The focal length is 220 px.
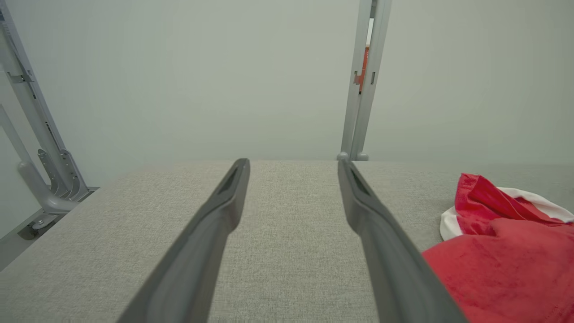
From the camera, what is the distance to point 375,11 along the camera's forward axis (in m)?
0.558

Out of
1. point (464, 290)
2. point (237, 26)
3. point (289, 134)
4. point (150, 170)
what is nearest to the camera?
point (464, 290)

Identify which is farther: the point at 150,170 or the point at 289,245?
the point at 150,170

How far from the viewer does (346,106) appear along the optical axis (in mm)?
673

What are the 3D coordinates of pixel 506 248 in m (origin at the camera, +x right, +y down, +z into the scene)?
(0.174, 0.075, 0.164)

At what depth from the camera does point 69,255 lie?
237 mm

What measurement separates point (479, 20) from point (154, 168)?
0.867 m

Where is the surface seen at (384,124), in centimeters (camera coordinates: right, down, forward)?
(31.3, -9.7, 69.7)

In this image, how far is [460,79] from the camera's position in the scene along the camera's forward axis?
2.056 ft

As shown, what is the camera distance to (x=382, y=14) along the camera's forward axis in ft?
1.828

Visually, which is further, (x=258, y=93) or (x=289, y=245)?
(x=258, y=93)

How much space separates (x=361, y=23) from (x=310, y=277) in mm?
610

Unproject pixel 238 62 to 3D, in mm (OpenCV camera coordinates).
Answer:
(-136, -258, 614)

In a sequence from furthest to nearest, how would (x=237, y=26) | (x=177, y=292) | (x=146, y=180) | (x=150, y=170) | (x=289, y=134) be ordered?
(x=289, y=134) → (x=237, y=26) → (x=150, y=170) → (x=146, y=180) → (x=177, y=292)

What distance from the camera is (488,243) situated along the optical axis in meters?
0.171

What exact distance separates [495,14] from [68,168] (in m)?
1.433

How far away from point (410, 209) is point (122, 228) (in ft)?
1.247

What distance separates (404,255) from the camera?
0.198 feet

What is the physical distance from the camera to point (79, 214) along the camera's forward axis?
306mm

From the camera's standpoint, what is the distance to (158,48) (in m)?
0.595

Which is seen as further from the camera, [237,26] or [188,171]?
[237,26]

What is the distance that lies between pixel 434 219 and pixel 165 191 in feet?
1.265

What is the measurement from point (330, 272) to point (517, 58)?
82.7 centimetres
